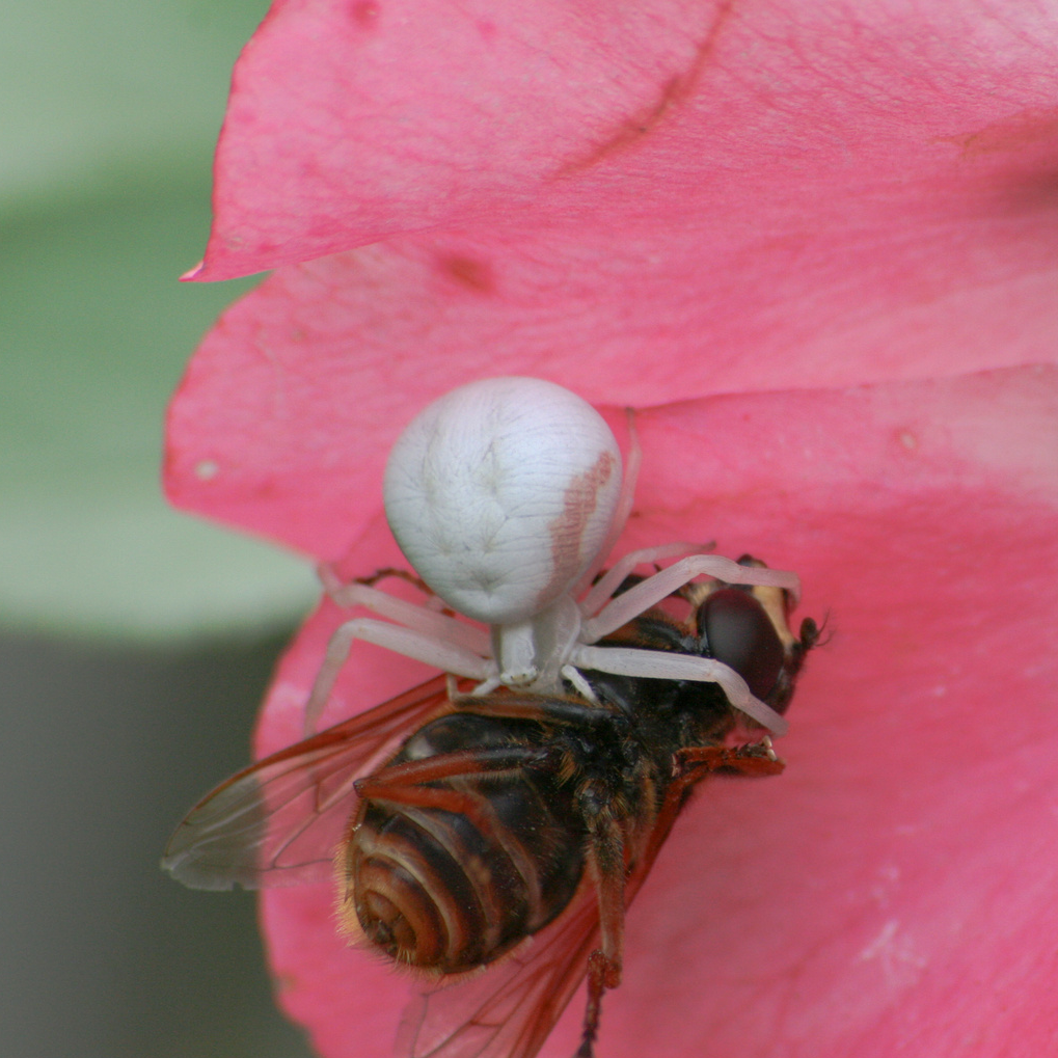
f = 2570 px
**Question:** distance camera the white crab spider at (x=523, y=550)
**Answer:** That's 65 millimeters.

